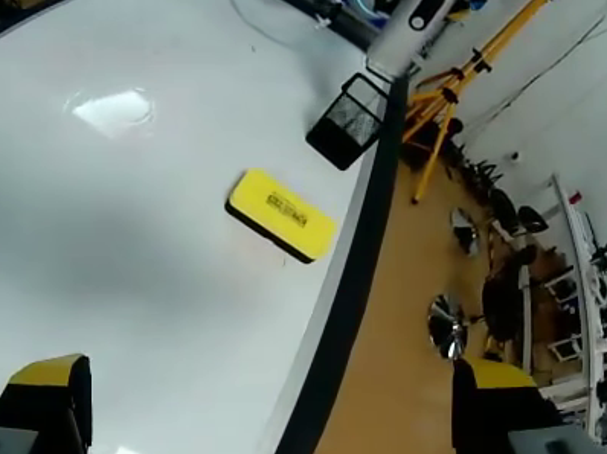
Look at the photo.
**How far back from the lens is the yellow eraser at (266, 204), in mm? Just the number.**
314

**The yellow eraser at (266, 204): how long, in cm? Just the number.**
11.2

